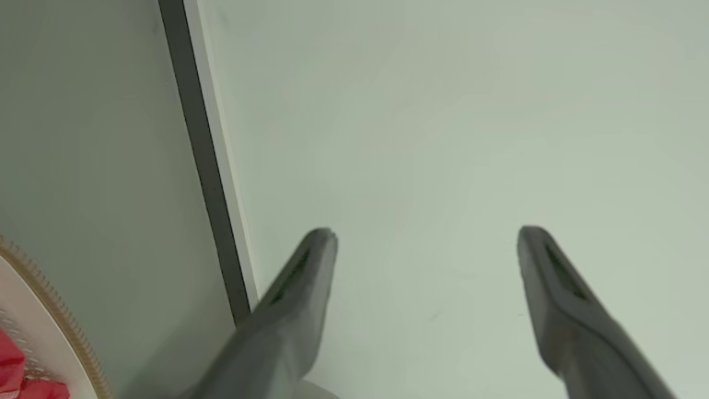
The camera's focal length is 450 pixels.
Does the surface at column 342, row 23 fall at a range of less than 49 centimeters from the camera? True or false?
False.
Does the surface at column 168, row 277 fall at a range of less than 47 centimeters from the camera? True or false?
False.
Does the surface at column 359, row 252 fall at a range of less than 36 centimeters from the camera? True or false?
False.
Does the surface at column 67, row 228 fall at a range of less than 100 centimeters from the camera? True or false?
True.
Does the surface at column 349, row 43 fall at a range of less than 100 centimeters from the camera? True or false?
True.
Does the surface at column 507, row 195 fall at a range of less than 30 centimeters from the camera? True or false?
False.
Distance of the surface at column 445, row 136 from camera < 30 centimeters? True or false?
False.
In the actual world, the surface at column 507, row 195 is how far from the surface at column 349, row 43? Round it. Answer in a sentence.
Taking depth into account, the surface at column 507, row 195 and the surface at column 349, row 43 are 36 centimeters apart.
